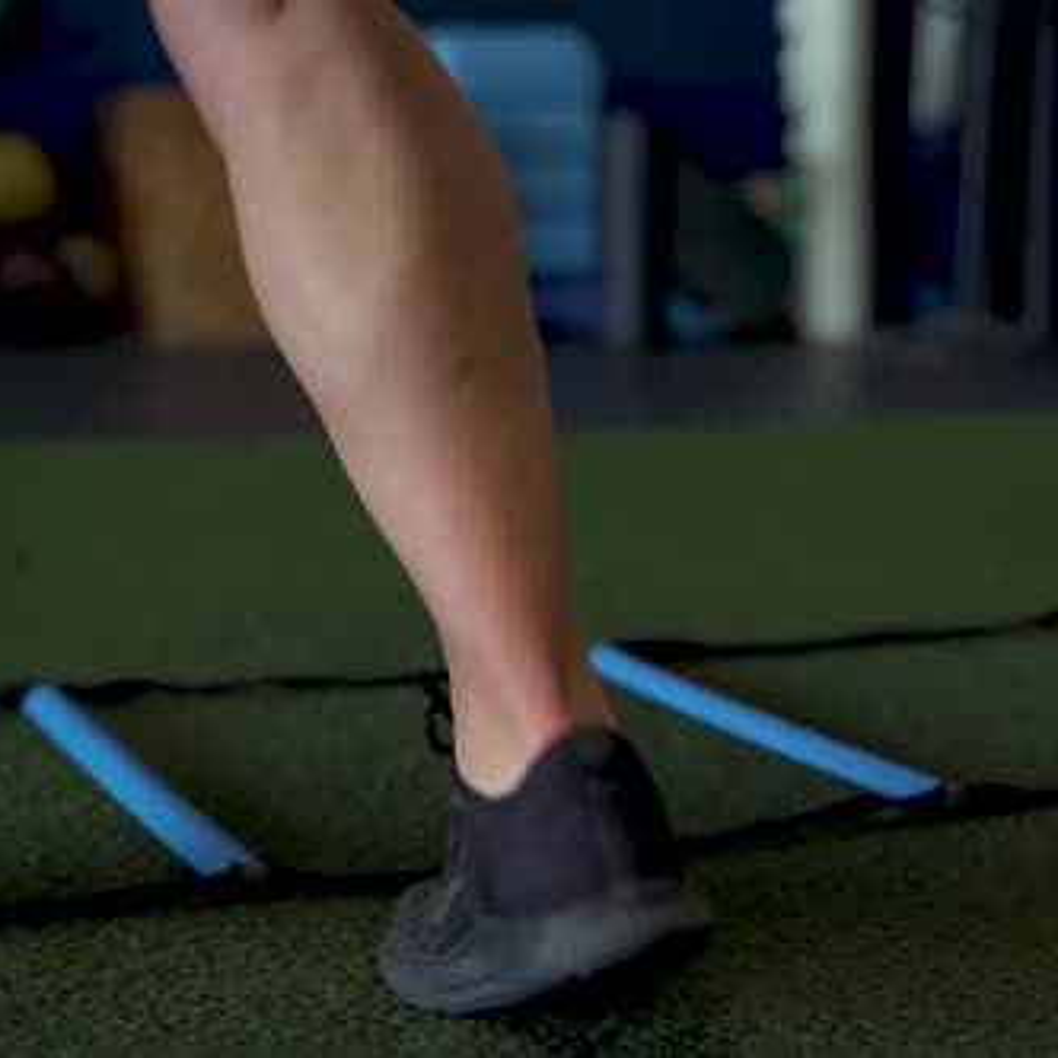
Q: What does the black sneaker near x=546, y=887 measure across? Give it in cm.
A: Approx. 10.9 centimetres.
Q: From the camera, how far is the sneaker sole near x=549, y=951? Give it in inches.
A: Approx. 50.7 inches.
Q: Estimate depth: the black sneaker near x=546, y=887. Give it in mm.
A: Approx. 1296 millimetres.
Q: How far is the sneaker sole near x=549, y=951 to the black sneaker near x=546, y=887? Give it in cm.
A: Approx. 2.9 centimetres.
